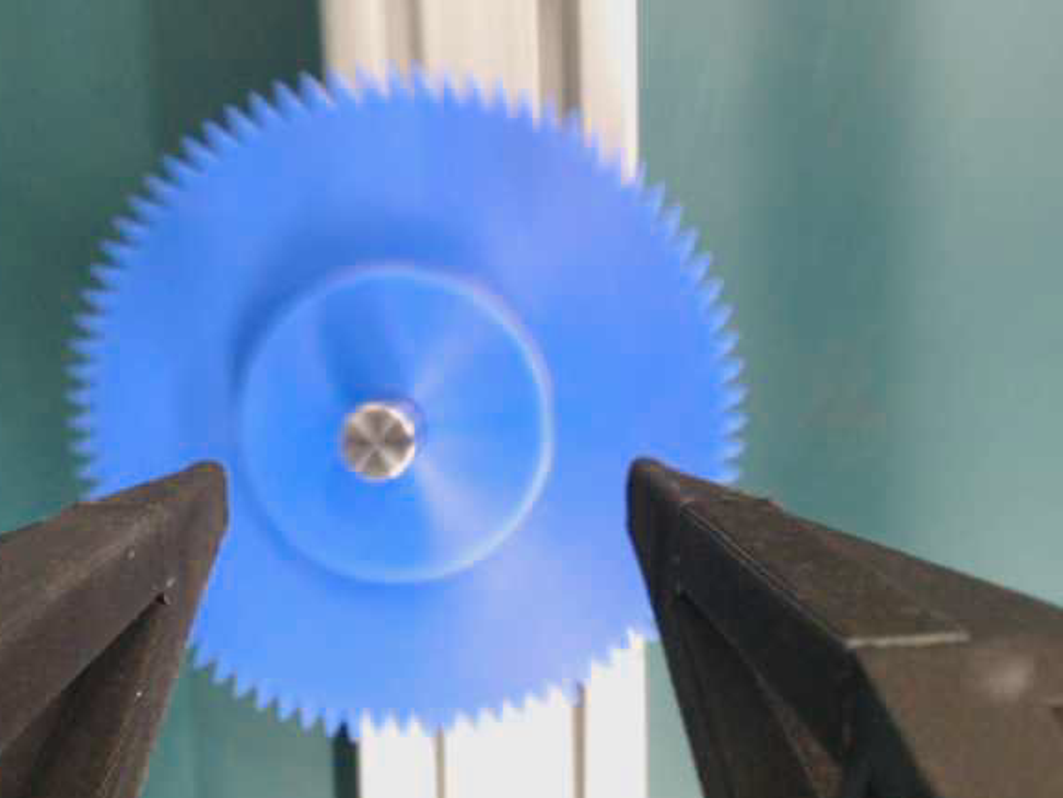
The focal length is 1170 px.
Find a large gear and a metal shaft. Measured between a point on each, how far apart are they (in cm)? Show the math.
Large gear: at (409, 415), depth ≈ 17.5 cm
Metal shaft: at (378, 443), depth ≈ 17.4 cm
Offset across the image ≈ 0.6 cm
Depth offset = 17.5 − 17.4 = 0.1 cm
Straight-line distance = √(offset across the image² + depth offset²) = √(0.6² + 0.1²) = 0.6 cm
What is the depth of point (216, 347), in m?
0.18
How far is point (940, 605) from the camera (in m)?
0.10
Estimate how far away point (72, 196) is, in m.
0.24
